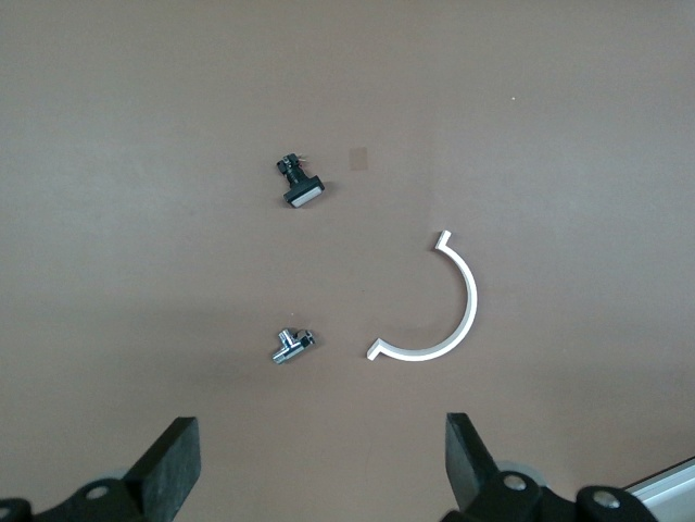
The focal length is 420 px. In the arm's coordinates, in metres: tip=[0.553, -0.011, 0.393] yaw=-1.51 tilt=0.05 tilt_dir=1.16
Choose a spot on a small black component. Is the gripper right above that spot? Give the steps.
Small black component: pixel (305, 187)
Spot straight below the gripper: (357, 292)
Gap right in the picture ≈ -0.062 m
Gap up in the picture ≈ 0.137 m
Picture right, in the arm's axes = (cos(yaw), sin(yaw)) = (cos(-1.51), sin(-1.51)) = (0.061, -0.998)
Picture up, in the arm's axes = (-sin(yaw), cos(yaw)) = (0.998, 0.061)
Move = gap right × picture right + gap up × picture up = -0.062 × (0.061, -0.998) + 0.137 × (0.998, 0.061) = (0.133, 0.070) m
New position = tip + move = (0.553, -0.011) + (0.133, 0.070) = (0.686, 0.059) m
Distance to move = √(0.133² + 0.070²) = 0.150 m
Lined up (within 0.02 m)? 0.150 ≥ 0.02, so no
